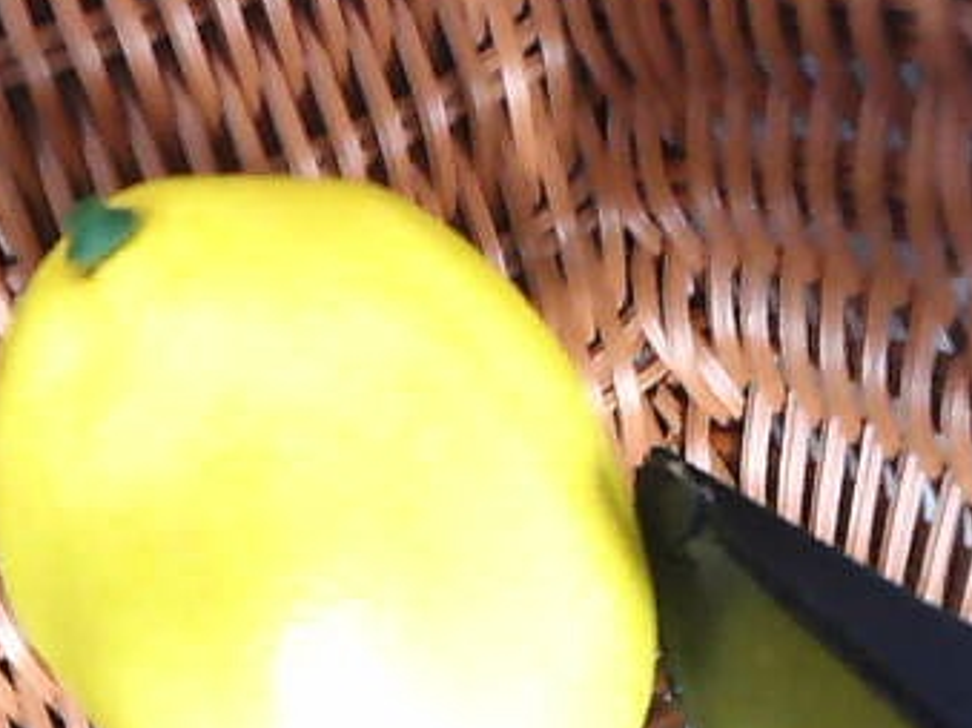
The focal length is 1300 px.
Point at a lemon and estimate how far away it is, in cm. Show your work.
Location: (313, 525)
Endpoints: (92, 715), (550, 334)
Size in pixels = sqrt((550 - 92)^2 + (715 - 334)^2) = 596 px
Real size: about 5.4 cm
Depth = focal length * real size / size in pixels = 1300 * 5.4 / 596 = 11.8 cm
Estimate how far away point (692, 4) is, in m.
0.137
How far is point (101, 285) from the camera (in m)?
0.112
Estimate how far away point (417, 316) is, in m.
0.112
